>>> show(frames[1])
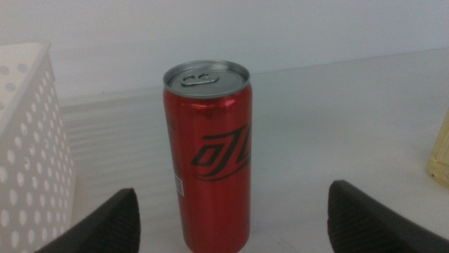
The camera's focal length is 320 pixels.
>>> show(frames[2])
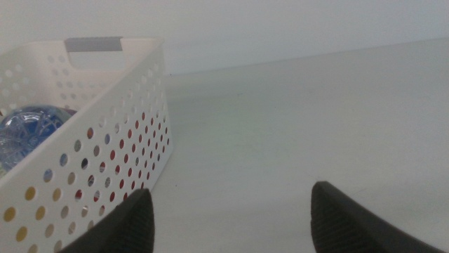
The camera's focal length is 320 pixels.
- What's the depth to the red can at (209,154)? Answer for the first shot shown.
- 189 mm
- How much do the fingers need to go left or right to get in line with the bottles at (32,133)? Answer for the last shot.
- 177 mm left
